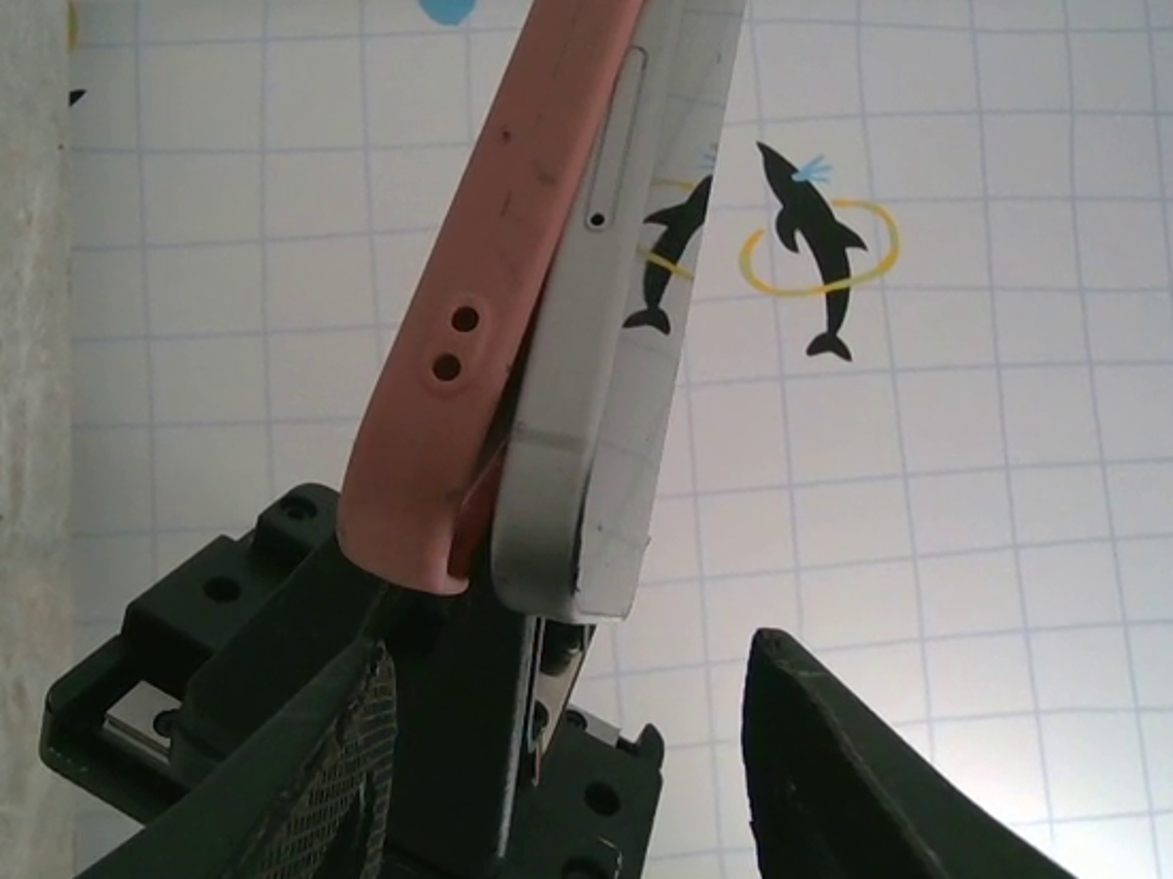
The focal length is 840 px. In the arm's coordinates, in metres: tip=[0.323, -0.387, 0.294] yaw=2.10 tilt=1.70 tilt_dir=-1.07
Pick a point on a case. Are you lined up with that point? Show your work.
Case: at (518, 239)
Spot straight below the gripper: left of the picture
Offset right in the picture ≈ -0.004 m
Offset up in the picture ≈ -0.051 m
Picture right, in the arm's axes = (cos(yaw), sin(yaw)) = (cos(2.10), sin(2.10)) = (-0.505, 0.863)
Picture up, in the arm's axes = (-sin(yaw), cos(yaw)) = (-0.863, -0.505)
Move = offset right × picture right + offset up × picture up = -0.004 × (-0.505, 0.863) + (-0.051) × (-0.863, -0.505) = (0.046, 0.022) m
Goal = tip + move = (0.323, -0.387) + (0.046, 0.022) = (0.369, -0.365) m
Length of the move = √(0.046² + 0.022²) = 0.051 m
Lined up (within 0.02 m)? 0.051 ≥ 0.02, so no
